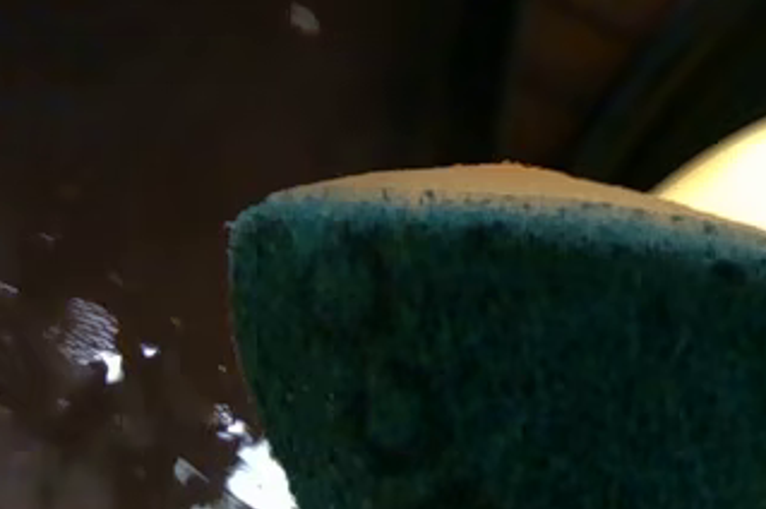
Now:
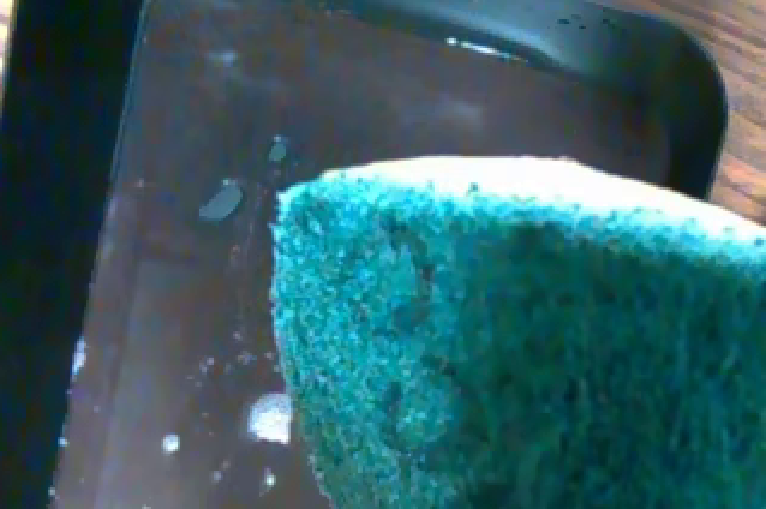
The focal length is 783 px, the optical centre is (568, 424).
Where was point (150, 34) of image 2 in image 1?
out of view
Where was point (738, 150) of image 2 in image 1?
out of view
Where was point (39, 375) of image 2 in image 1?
out of view
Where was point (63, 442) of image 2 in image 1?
out of view
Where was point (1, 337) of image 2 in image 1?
out of view
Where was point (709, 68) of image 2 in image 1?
out of view
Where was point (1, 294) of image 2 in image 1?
out of view
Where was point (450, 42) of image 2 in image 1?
out of view
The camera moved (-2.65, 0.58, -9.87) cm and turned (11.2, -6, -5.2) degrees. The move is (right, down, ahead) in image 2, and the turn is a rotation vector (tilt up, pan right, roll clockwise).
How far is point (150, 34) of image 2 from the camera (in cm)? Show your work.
In image 1: out of view, so can't triangulate
Estimated depth ≈ 23.4 cm
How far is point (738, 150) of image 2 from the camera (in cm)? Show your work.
In image 1: out of view, so can't triangulate
Estimated depth ≈ 25.0 cm
